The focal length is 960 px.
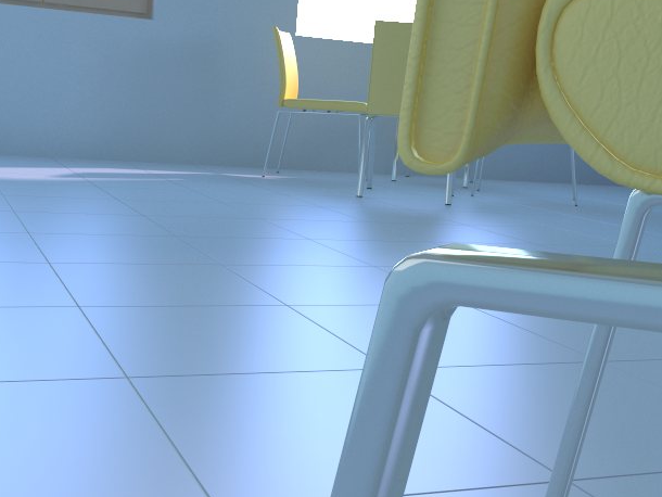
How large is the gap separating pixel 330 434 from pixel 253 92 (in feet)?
13.5

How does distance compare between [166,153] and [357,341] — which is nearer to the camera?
[357,341]

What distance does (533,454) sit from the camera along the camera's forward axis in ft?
3.35

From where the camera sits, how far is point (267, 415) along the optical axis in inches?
42.2

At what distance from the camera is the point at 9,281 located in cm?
166

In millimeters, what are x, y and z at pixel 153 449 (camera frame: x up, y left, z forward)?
(-194, 172, 938)

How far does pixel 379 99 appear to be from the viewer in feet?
12.5

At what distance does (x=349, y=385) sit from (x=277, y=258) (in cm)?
95

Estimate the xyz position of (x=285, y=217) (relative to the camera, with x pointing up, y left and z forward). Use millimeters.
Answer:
(95, 138, 2938)

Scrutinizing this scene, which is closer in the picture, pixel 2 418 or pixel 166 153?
pixel 2 418

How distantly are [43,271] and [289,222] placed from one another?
112 cm

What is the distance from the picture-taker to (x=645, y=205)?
491mm

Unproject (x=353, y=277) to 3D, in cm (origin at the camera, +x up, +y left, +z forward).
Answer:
(-6, -5, 199)

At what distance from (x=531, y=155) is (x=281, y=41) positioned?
1.98 metres

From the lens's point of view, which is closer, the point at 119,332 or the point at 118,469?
the point at 118,469

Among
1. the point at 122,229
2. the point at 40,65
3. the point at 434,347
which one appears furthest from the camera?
the point at 40,65

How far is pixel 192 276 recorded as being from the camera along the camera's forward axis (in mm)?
1853

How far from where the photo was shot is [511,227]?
10.4ft

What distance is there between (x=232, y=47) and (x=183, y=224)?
2.51m

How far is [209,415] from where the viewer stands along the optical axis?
1.05 metres

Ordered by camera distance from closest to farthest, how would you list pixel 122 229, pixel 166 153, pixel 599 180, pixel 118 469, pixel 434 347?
1. pixel 434 347
2. pixel 118 469
3. pixel 122 229
4. pixel 166 153
5. pixel 599 180

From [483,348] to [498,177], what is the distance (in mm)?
4304

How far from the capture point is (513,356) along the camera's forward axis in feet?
4.70
